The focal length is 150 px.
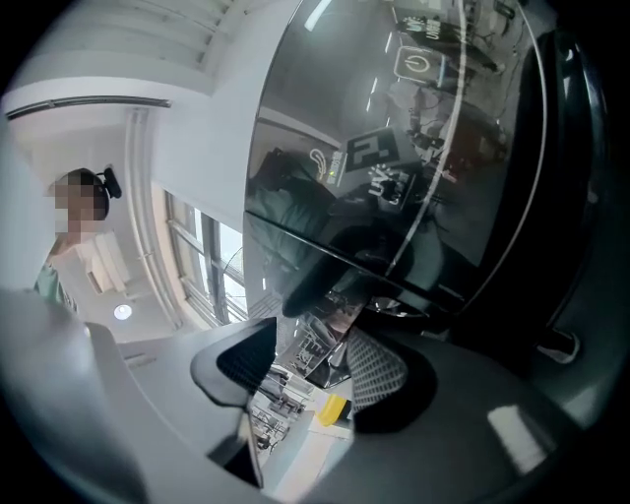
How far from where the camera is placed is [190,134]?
1.146 metres

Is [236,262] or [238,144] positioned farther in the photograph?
[236,262]

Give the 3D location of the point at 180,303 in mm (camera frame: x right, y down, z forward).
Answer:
(-3885, 1724, 3458)

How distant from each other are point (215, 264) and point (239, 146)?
1.844 m

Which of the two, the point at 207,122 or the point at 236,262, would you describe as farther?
the point at 236,262

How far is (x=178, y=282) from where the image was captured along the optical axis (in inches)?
131.04

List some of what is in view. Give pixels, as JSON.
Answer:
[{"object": "detergent drawer", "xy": [324, 324]}]

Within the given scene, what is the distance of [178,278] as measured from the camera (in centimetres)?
331.1

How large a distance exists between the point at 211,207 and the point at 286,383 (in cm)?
315.2

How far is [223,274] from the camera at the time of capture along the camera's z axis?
2.180 m

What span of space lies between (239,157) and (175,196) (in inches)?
56.08

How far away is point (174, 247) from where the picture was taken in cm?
300.0

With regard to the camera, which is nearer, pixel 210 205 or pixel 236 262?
pixel 210 205

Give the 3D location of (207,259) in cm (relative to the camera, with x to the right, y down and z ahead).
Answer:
(-167.6, 21.3, 213.7)

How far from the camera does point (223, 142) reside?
1017 millimetres

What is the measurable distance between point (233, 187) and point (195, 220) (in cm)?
167.6

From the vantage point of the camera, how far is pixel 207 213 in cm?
135.6

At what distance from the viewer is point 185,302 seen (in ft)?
11.893
